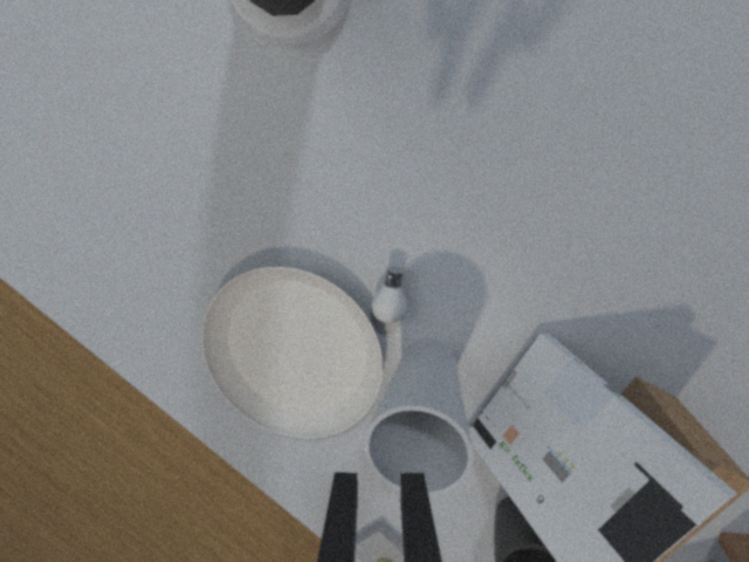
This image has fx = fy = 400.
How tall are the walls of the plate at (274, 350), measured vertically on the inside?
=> 0.6 in
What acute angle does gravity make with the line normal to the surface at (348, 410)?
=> 39°
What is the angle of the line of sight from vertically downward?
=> 21°
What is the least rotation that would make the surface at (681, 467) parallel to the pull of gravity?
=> 40°
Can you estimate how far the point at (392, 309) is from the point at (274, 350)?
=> 5.0 in
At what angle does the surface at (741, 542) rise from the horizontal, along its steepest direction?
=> 90°
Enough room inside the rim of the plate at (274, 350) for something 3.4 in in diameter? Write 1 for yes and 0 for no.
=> 1
